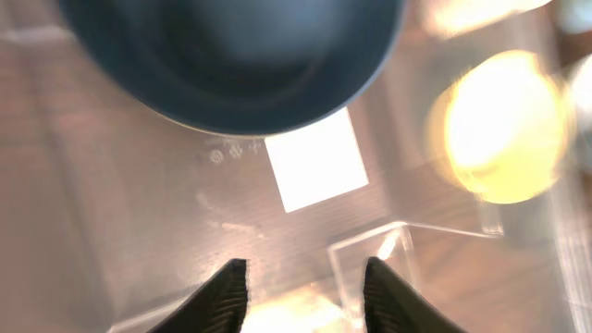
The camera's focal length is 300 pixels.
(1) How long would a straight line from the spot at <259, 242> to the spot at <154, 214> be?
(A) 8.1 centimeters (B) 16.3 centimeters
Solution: (A)
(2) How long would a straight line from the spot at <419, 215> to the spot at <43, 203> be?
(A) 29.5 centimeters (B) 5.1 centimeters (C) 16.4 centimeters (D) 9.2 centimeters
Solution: (A)
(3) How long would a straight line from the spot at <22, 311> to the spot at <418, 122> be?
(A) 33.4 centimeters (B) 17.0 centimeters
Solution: (A)
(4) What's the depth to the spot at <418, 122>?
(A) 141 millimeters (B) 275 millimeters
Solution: (B)
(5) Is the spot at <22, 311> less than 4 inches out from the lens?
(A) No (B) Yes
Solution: (A)
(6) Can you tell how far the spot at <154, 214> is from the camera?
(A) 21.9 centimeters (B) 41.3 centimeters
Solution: (A)
